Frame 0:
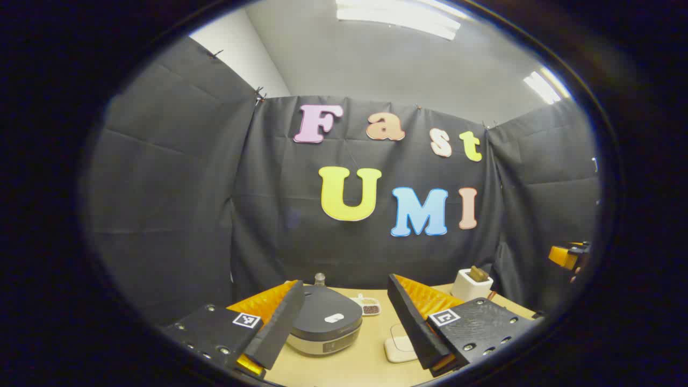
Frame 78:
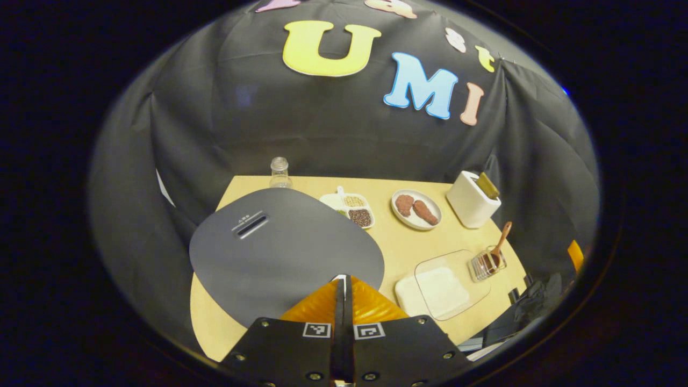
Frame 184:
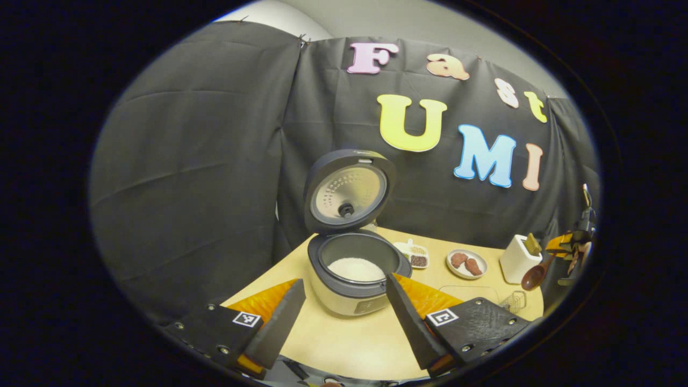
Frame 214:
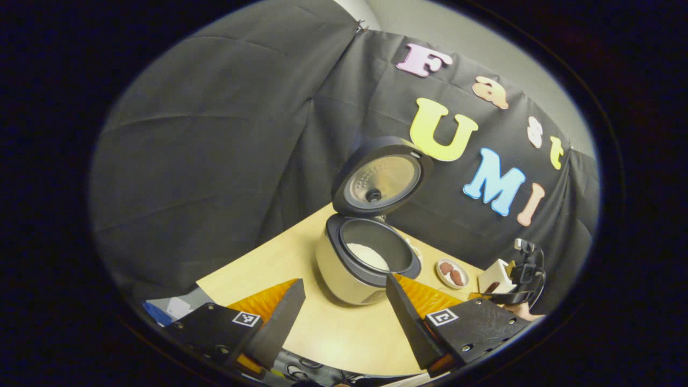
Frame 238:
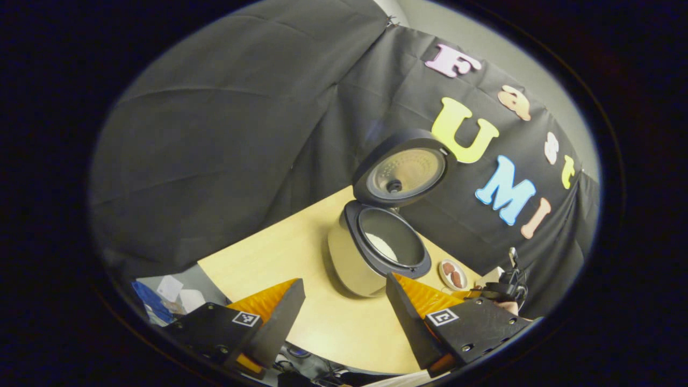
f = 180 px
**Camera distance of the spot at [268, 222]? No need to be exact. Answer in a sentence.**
From the lens, the spot at [268, 222] is about 1128 mm away.

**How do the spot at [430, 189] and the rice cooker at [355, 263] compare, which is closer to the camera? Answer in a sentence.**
Of the rice cooker at [355, 263] and the spot at [430, 189], the one nearer the lens is the rice cooker at [355, 263].

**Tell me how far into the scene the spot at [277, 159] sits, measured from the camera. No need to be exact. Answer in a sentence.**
From where the picture was taken, the spot at [277, 159] is about 860 mm away.

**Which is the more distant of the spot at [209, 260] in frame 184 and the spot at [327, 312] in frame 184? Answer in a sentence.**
Between the spot at [209, 260] in frame 184 and the spot at [327, 312] in frame 184, the one lying at greater depth is the spot at [209, 260] in frame 184.

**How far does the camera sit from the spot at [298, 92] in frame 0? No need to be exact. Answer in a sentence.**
Looking through the camera, the spot at [298, 92] in frame 0 is about 2434 mm away.

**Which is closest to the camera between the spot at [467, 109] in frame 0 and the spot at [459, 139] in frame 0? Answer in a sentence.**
In the comparison between the spot at [467, 109] in frame 0 and the spot at [459, 139] in frame 0, the closer to the camera is the spot at [459, 139] in frame 0.

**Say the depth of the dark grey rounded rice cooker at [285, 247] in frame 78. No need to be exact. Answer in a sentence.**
The depth at the dark grey rounded rice cooker at [285, 247] in frame 78 is 218 mm.

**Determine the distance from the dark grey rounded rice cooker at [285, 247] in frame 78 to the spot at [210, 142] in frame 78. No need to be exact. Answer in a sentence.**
The dark grey rounded rice cooker at [285, 247] in frame 78 and the spot at [210, 142] in frame 78 are 644 mm apart.

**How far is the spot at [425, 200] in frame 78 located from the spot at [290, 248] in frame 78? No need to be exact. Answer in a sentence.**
The 3D distance between the spot at [425, 200] in frame 78 and the spot at [290, 248] in frame 78 comes to 658 mm.

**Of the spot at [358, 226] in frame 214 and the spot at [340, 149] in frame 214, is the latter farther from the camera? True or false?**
true

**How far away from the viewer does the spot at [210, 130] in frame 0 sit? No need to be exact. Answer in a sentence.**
Relative to the camera, the spot at [210, 130] in frame 0 sits at a depth of 707 mm.

